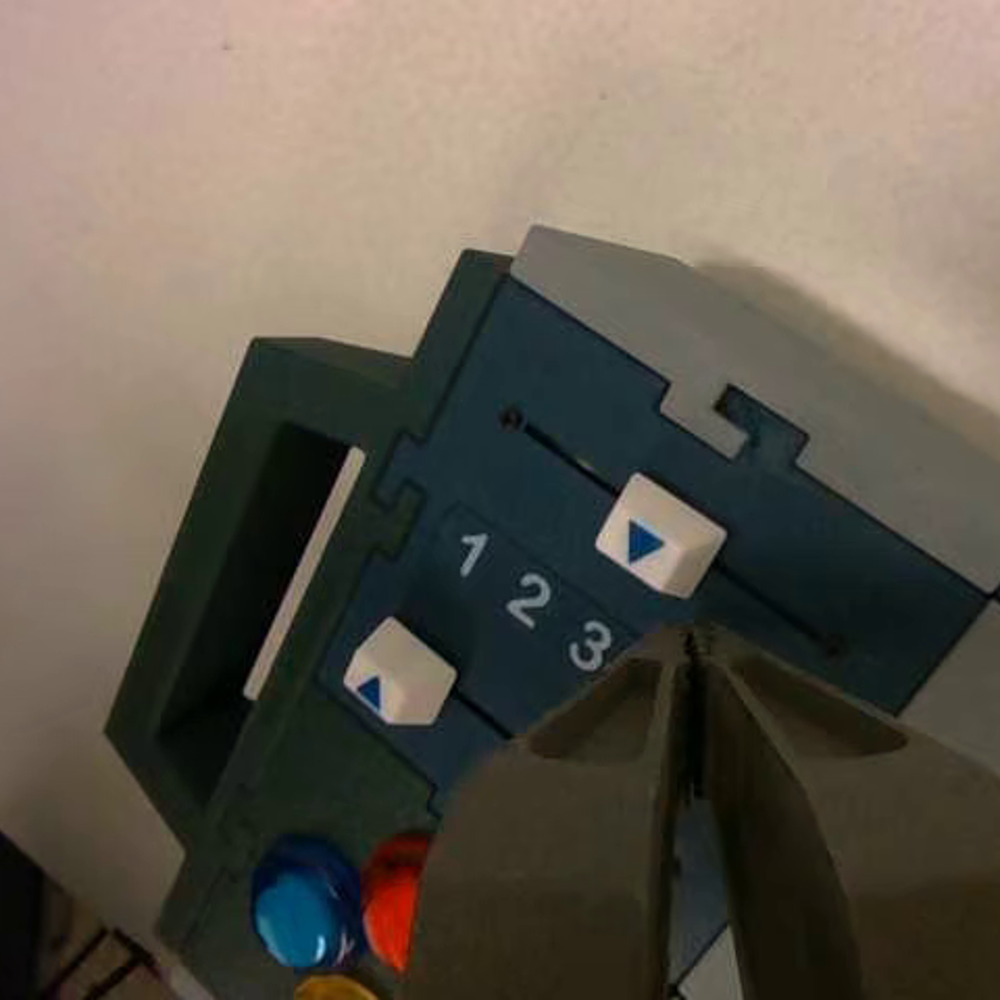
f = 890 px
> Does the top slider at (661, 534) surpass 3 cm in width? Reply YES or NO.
NO
